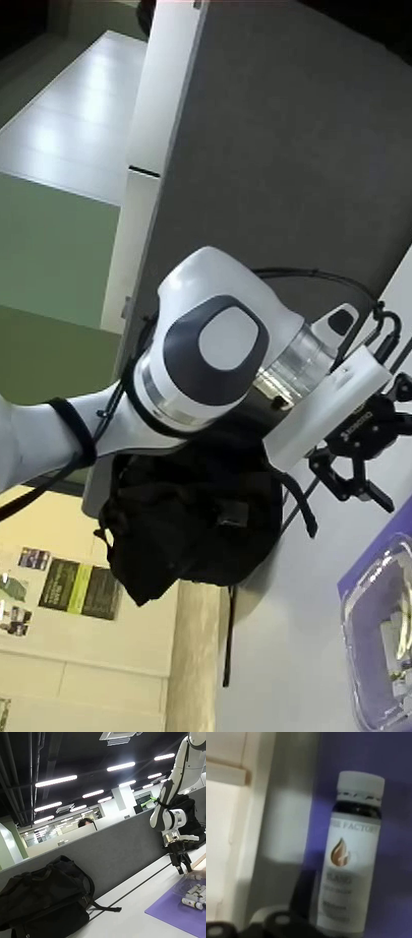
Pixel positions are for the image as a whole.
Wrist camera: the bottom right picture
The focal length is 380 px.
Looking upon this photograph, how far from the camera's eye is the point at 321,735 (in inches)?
7.28

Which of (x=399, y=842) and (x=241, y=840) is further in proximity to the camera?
(x=399, y=842)

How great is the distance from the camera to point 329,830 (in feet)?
0.573

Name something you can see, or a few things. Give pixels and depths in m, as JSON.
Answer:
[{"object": "tray", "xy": [263, 758], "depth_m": 0.166}]

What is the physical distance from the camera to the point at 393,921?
205mm

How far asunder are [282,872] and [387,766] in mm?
77

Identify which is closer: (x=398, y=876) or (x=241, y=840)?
(x=241, y=840)

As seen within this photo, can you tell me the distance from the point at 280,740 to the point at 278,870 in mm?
61

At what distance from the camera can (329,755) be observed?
0.187m

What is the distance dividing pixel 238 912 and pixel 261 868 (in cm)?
2.3

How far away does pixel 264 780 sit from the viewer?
0.543 feet

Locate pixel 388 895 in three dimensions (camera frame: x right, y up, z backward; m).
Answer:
(0.043, -0.033, -0.203)

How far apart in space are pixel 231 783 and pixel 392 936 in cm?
11.8

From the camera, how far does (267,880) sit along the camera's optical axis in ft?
0.597

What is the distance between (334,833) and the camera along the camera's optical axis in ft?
0.560

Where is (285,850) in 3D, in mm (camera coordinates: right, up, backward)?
(-11, -7, -183)

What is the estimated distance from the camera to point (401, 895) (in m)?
0.206
